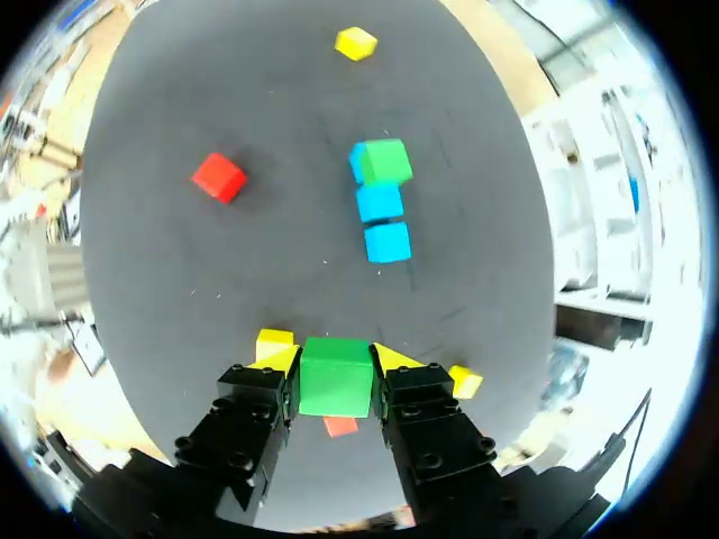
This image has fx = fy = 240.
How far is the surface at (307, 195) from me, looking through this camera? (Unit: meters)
Somewhere near 0.209 meters.
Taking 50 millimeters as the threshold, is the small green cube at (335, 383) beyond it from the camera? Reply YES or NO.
YES
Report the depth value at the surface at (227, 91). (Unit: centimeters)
I'd estimate 18.6 centimeters.
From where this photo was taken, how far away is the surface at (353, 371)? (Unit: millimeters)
Looks like 91 millimeters.
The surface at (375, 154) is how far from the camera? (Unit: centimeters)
Somewhere near 16.0 centimeters.
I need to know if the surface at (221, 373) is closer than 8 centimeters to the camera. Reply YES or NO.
NO
